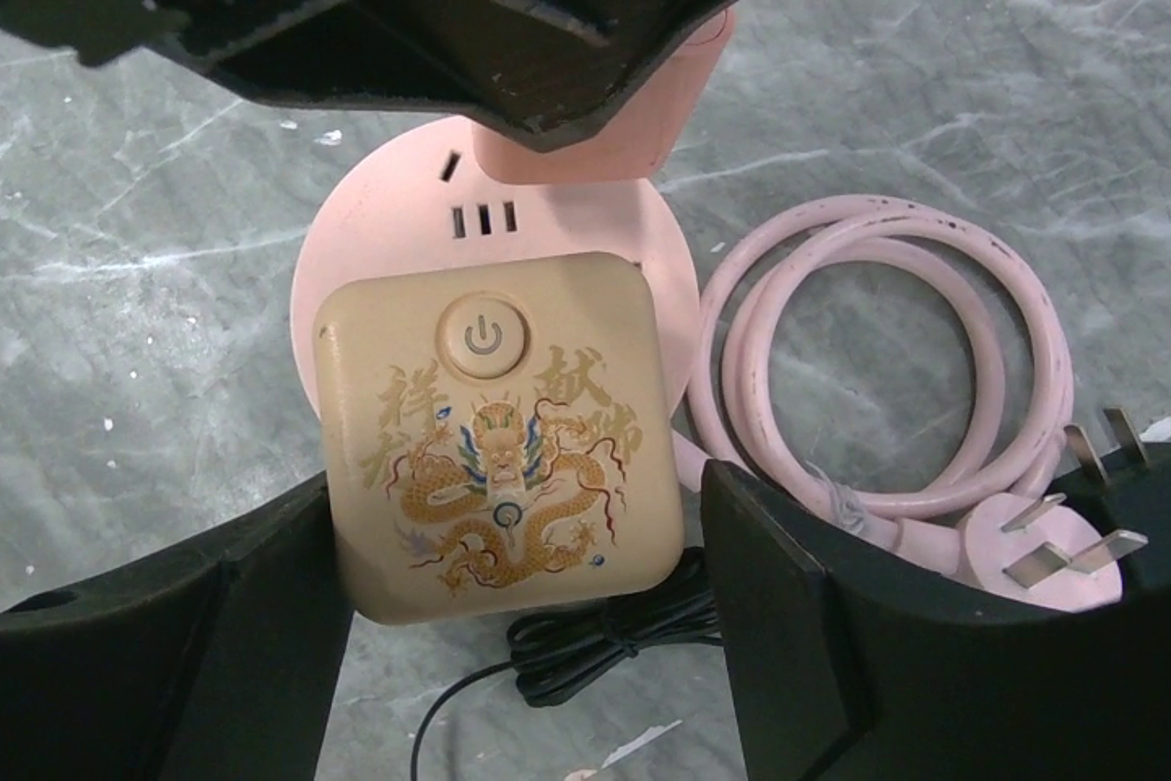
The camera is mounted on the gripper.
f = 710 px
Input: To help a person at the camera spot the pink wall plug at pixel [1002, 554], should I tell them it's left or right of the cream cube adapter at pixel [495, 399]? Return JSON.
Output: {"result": "right"}
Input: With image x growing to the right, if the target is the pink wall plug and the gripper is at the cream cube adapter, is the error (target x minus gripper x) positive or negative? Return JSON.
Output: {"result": "positive"}
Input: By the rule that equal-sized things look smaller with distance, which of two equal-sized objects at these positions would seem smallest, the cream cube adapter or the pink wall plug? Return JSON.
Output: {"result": "the pink wall plug"}
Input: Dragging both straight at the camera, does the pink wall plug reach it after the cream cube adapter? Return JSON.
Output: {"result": "yes"}
